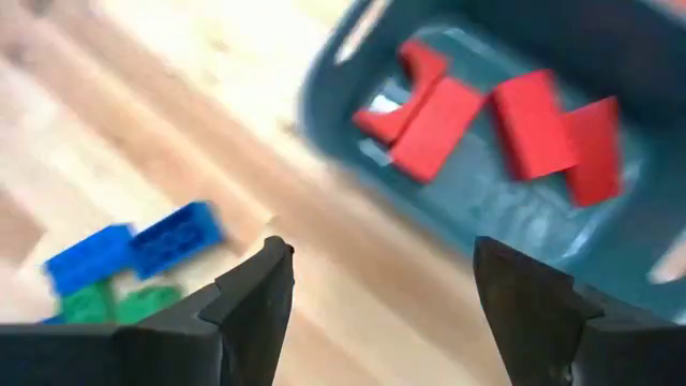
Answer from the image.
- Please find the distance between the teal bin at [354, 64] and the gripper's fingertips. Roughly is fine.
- 14 cm
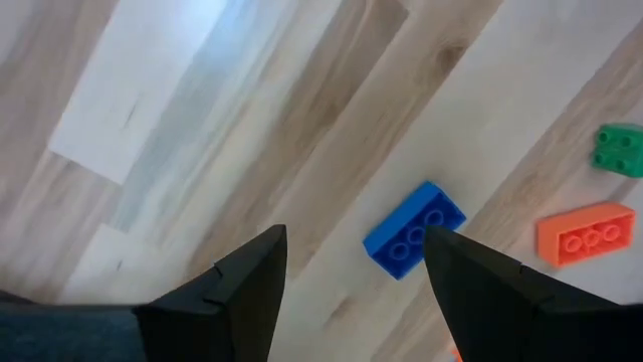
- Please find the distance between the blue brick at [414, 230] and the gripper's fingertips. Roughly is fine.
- 12 cm
